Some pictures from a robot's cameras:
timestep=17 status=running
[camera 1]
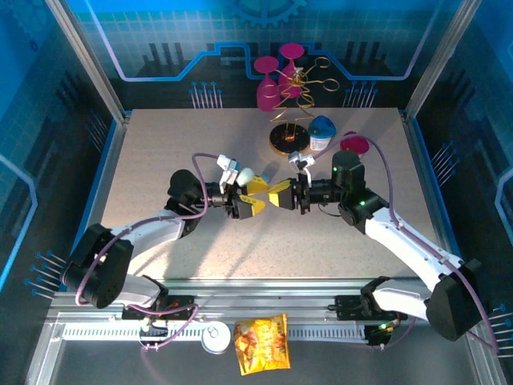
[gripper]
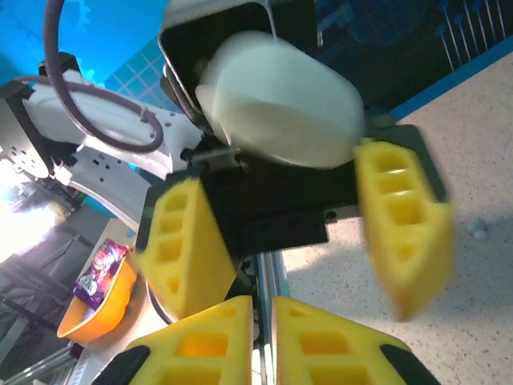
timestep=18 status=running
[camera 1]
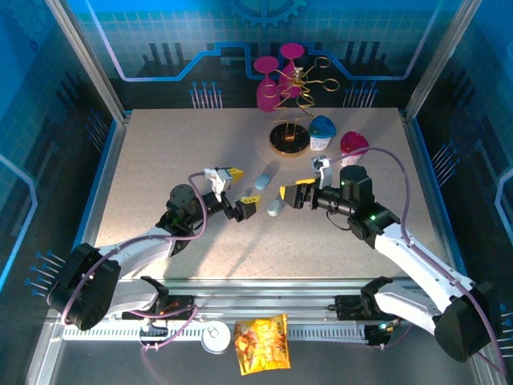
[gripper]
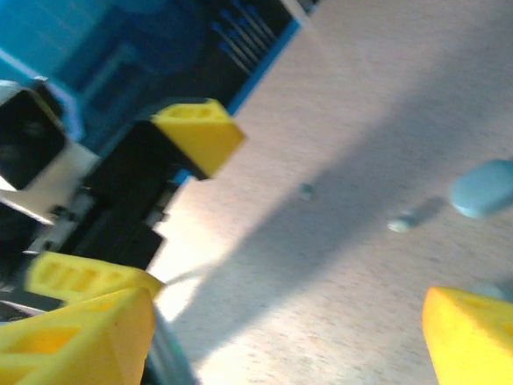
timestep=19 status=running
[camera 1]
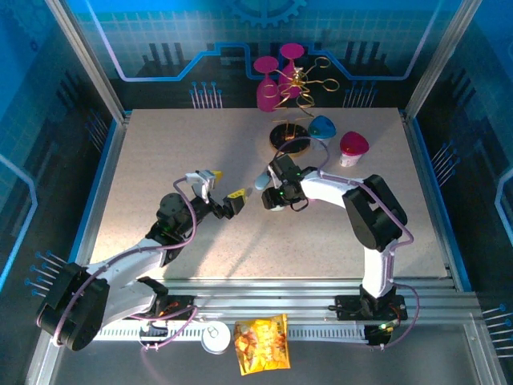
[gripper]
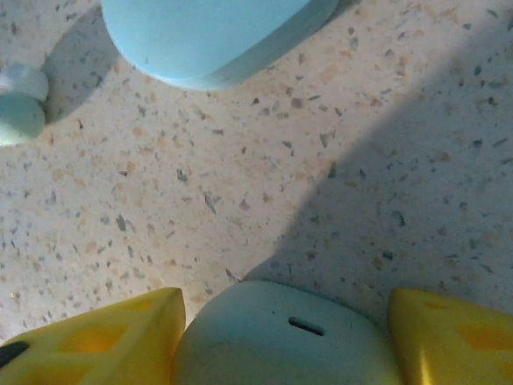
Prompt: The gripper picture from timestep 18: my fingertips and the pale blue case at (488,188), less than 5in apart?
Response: No.

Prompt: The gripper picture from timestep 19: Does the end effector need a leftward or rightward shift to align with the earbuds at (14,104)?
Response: Left, that's it.

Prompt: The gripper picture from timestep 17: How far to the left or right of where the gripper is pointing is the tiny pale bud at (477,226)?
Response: I'd say 10.3in to the right.

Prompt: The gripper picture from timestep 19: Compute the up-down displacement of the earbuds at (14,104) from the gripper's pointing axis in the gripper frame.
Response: Offset is 1.9in up.

